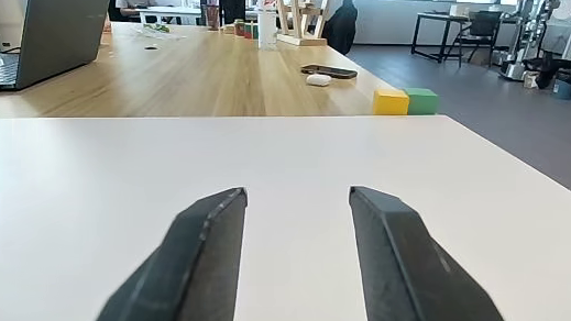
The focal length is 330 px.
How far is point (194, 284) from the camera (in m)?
0.061
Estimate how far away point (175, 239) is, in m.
0.067
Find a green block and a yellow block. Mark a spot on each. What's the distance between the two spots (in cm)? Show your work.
Green block: at (423, 100), depth ~ 52.4 cm
Yellow block: at (391, 102), depth ~ 51.6 cm
Gap in the image plane ~ 5.2 cm
Depth gap = 52.4 - 51.6 = 0.8 cm
Distance = sqrt(gap in the image plane**2 + depth gap**2) = sqrt(5.2**2 + 0.8**2) = 5.3 cm
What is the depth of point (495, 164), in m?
0.374
